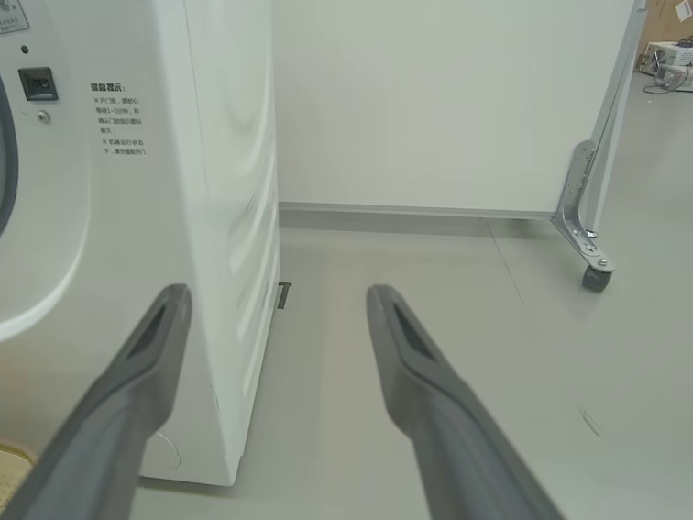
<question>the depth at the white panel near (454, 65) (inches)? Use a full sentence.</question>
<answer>The distance from the camera to the white panel near (454, 65) is 33.4 in.</answer>
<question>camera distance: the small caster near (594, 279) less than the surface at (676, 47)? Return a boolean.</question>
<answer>true</answer>
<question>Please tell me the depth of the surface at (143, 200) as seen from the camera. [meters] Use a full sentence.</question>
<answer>The range from the camera to the surface at (143, 200) is 0.291 m.</answer>
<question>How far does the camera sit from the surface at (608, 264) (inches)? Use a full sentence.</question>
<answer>The z-distance from the camera to the surface at (608, 264) is 35.4 in.</answer>
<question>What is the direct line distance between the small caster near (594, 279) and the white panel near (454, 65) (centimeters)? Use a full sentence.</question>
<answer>As the crow flies, the small caster near (594, 279) to the white panel near (454, 65) is 46.2 cm.</answer>
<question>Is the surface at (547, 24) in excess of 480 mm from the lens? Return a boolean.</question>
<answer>true</answer>
